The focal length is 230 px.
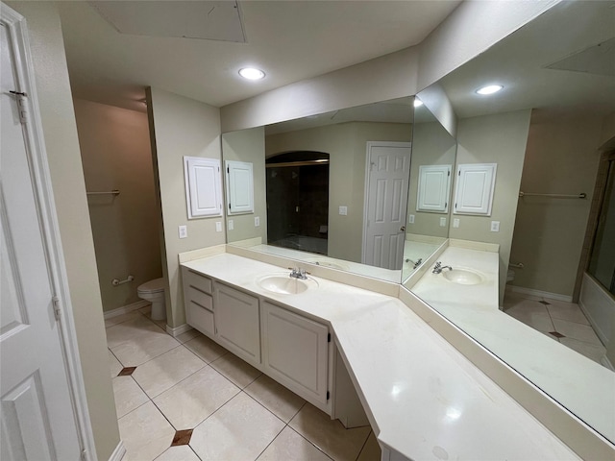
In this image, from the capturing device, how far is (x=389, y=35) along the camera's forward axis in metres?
1.22

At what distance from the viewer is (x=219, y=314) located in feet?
6.61

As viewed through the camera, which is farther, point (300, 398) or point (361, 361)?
point (300, 398)

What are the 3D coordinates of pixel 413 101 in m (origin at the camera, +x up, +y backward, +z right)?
(0.77, -1.39, 0.63)

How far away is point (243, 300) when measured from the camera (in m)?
1.78

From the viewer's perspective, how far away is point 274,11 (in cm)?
108

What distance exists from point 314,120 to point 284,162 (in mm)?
525

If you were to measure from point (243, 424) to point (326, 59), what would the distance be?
7.75 feet

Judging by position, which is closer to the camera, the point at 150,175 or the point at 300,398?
the point at 300,398

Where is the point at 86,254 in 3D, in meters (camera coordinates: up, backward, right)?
(-0.12, -1.10, -1.05)

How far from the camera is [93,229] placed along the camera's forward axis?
2.52m

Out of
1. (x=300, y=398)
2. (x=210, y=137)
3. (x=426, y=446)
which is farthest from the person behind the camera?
(x=210, y=137)

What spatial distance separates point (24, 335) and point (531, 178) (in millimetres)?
1972

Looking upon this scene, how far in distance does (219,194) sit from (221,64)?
1.24 meters

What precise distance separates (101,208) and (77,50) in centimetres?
168

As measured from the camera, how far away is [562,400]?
2.33 ft

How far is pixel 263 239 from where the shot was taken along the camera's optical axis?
2535 mm

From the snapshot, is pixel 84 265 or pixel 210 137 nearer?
pixel 84 265

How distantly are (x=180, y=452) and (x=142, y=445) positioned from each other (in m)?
0.25

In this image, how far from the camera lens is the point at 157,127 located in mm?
1997

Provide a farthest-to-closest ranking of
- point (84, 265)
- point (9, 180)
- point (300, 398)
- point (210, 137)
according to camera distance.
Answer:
point (210, 137) → point (300, 398) → point (84, 265) → point (9, 180)

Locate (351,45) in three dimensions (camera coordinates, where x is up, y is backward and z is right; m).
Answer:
(1.04, -1.32, 0.25)

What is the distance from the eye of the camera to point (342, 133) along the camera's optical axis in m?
1.89
